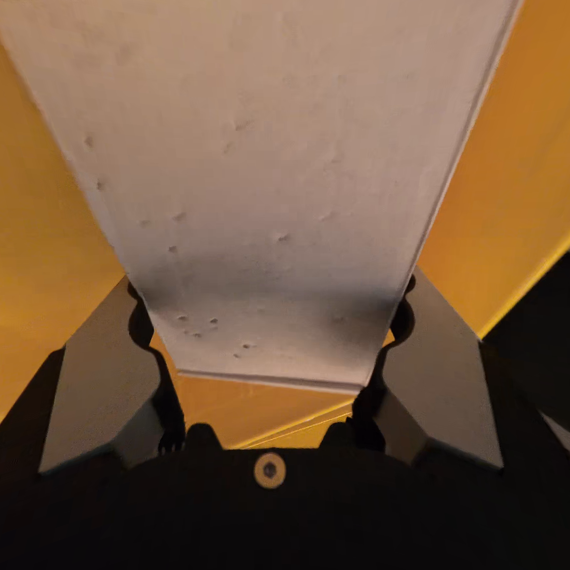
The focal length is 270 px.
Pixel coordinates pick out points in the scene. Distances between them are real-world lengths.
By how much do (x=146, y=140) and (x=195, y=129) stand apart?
1.3 centimetres

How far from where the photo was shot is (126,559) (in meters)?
0.040

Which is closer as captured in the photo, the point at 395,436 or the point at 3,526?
the point at 3,526

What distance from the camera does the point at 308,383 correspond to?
0.467ft

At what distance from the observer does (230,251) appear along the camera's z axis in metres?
0.088

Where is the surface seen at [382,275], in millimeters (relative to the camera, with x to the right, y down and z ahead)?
(32, -3, 93)

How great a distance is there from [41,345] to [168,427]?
176 millimetres

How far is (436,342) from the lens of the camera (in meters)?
0.084

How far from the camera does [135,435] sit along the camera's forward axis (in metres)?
0.062

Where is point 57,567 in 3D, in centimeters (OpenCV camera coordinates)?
(-3.3, 4.1, 3.9)

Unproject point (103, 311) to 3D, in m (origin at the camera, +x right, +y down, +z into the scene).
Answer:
(-0.064, 0.009, 0.093)

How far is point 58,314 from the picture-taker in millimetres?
170

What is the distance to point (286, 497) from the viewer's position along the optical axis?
0.156 ft

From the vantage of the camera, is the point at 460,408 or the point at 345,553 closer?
the point at 345,553

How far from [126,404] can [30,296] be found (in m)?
0.146

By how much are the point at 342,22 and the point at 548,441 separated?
9.4 cm

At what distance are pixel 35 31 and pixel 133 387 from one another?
0.079m

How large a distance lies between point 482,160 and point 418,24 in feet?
0.309

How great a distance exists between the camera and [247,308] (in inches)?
4.20

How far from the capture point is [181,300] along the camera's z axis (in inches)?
4.16
